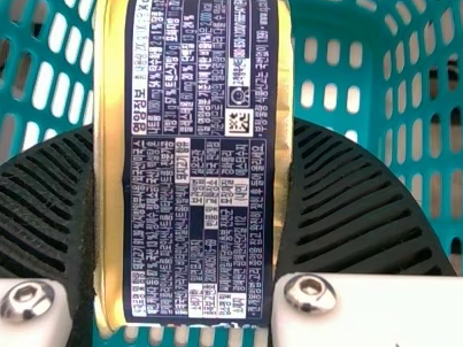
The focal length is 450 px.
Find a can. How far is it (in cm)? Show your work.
Position in the image: (193, 84)
Endpoints: (94, 157), (291, 157)
Size in pixels = 291 - 94 = 197 px
True size ≈ 4.8 cm
Depth = focal length · true size / size in pixels = 450 · 4.8 / 197 = 11.0 cm
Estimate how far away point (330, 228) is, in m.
0.090
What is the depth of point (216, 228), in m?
0.109
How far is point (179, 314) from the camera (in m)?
0.111
